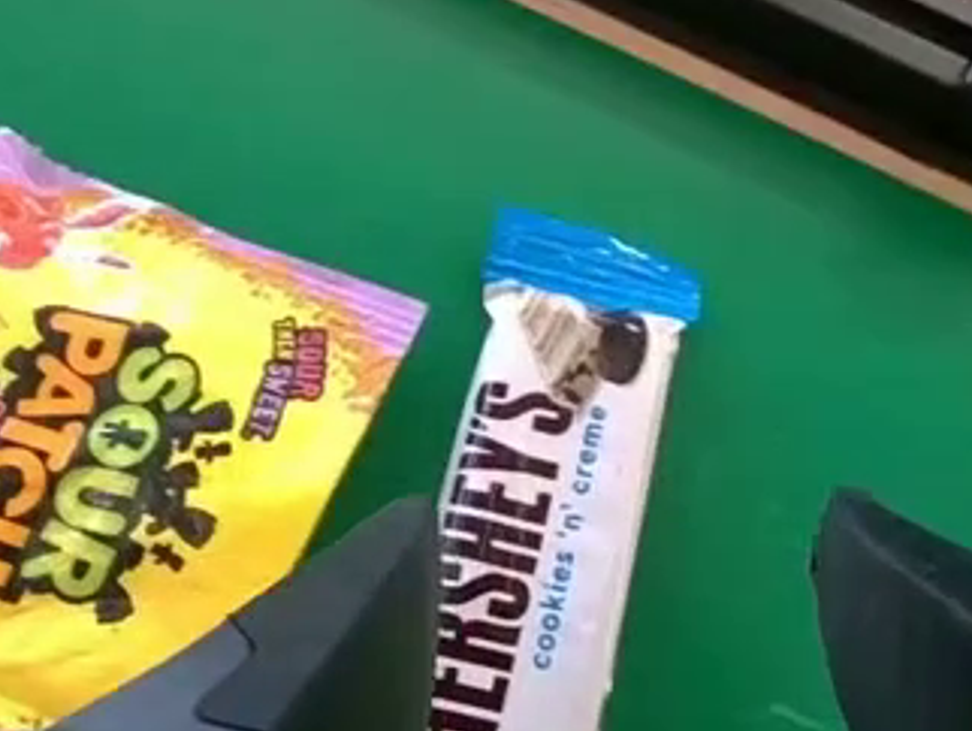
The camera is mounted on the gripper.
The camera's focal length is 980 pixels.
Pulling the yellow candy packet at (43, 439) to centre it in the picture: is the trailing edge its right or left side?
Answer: left
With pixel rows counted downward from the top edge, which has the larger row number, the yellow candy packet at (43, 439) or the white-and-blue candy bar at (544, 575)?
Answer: the white-and-blue candy bar
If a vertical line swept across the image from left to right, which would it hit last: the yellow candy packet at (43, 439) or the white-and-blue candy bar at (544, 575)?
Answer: the white-and-blue candy bar
